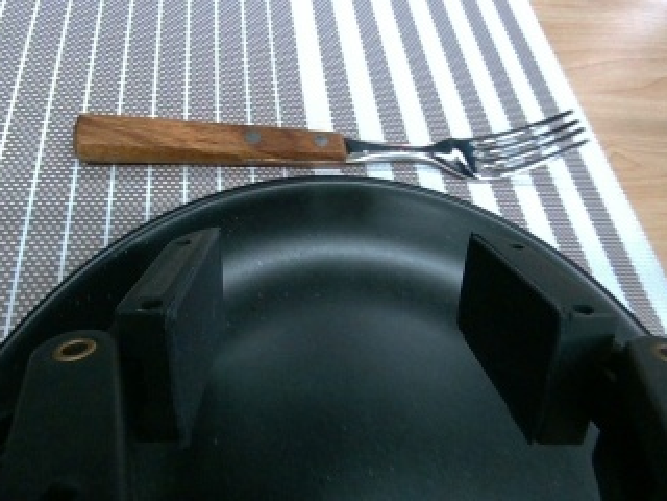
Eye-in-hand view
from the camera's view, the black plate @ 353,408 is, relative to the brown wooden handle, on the right.
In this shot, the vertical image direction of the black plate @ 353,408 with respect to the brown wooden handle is down.
